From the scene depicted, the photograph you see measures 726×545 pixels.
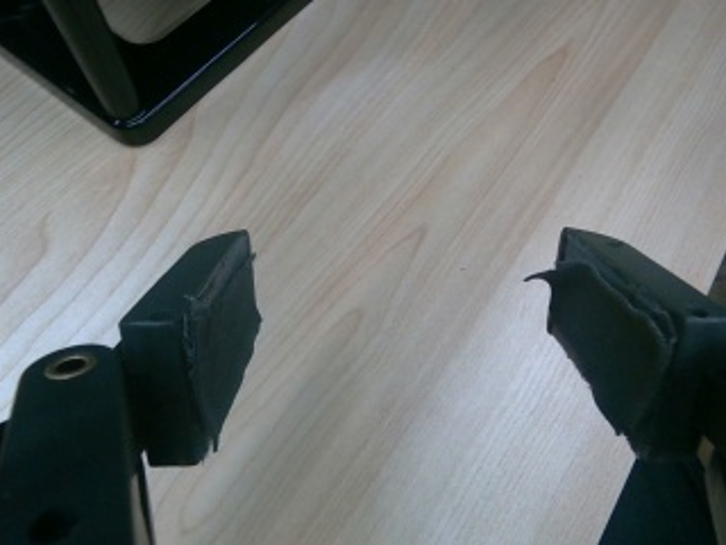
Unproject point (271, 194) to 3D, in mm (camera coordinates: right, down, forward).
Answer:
(-42, -36, 225)

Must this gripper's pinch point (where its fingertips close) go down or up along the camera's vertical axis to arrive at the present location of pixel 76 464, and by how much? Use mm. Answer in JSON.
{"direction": "down", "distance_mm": 19}

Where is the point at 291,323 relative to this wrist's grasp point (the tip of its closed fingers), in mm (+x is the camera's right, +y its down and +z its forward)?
(-41, 19, 93)

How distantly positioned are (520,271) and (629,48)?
0.523 ft

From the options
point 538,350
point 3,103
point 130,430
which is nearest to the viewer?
point 130,430

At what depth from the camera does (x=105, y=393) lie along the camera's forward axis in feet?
0.22

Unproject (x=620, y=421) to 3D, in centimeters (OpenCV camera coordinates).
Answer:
(4.3, 2.5, 8.1)

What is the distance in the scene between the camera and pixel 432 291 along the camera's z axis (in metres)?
0.21

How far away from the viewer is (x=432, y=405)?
198mm

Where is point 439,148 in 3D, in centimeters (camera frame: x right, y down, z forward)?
(3.7, -6.1, 24.1)

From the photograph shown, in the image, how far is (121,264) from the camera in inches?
8.18

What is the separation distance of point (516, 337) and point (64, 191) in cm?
20.7

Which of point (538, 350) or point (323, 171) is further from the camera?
point (323, 171)

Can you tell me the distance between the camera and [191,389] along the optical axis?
76 mm

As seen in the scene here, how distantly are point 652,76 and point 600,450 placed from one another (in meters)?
0.21

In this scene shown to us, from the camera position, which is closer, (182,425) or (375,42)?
(182,425)

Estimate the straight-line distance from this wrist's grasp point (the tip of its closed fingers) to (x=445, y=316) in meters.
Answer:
0.10

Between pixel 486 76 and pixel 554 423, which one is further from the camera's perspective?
pixel 486 76

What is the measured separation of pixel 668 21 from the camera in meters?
0.29

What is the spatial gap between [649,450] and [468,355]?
13.0 centimetres

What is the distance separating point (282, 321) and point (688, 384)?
0.513 feet

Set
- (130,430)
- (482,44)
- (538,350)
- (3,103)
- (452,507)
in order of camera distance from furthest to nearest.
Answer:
(482,44)
(3,103)
(538,350)
(452,507)
(130,430)

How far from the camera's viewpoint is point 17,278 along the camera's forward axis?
202 mm

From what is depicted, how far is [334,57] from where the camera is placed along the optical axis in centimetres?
25.6

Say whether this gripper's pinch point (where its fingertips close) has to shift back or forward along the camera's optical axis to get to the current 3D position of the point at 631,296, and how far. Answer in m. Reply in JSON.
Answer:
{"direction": "back", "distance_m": 0.033}

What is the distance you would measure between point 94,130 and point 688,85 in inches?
12.28

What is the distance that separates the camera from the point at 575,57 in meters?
0.27
